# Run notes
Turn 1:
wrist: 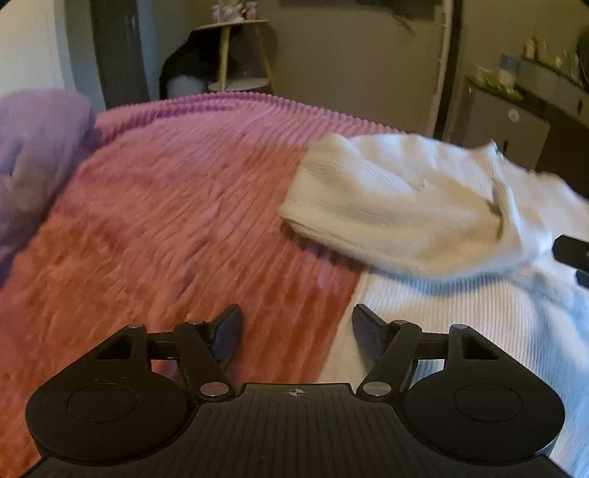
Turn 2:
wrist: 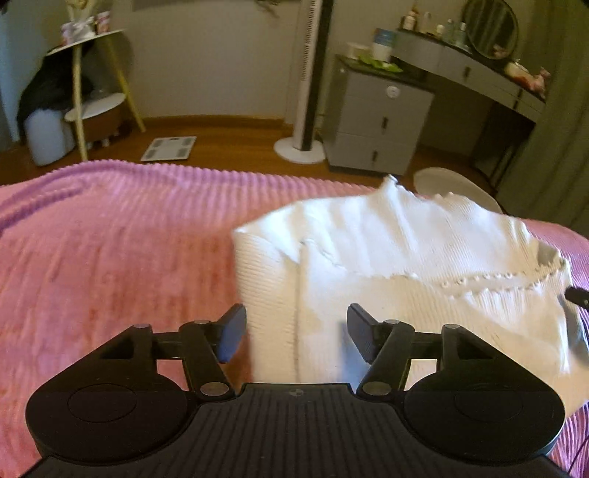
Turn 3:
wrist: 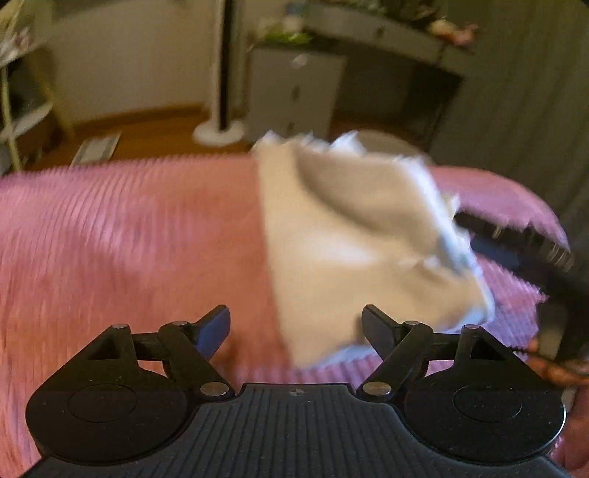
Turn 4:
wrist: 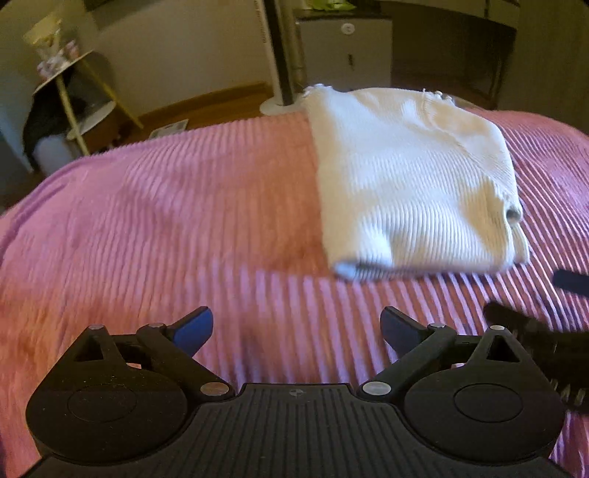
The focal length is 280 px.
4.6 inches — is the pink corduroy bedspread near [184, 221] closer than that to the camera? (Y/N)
N
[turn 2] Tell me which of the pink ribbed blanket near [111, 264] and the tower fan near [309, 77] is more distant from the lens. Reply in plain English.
The tower fan, by depth.
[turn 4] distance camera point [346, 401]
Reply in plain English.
Depth: 2.3 inches.
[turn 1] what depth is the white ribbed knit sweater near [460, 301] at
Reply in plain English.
The white ribbed knit sweater near [460, 301] sits about 6.3 inches away.
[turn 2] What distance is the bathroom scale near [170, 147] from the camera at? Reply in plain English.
That's 52.1 inches.
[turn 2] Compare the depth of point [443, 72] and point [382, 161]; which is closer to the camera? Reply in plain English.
Going with point [443, 72].
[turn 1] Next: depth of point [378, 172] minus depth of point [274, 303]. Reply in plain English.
By about 2.4 inches.
